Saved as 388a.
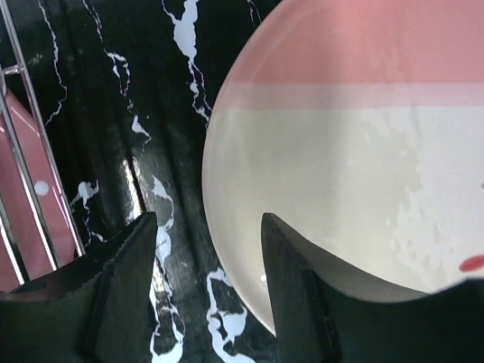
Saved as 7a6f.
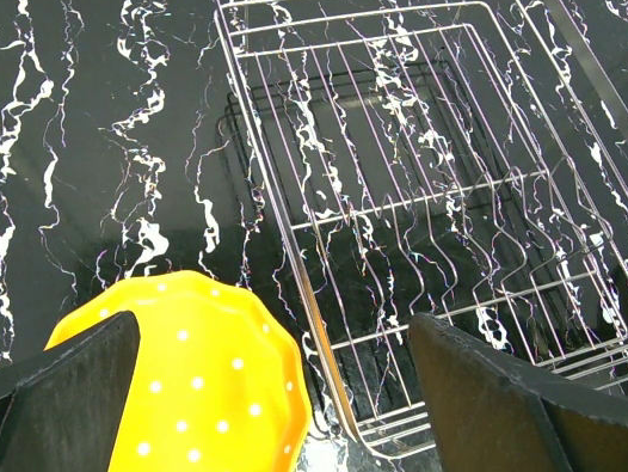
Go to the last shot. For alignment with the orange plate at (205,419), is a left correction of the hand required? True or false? true
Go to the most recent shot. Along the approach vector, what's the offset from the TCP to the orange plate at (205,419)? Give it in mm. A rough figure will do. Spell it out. forty-eight millimetres
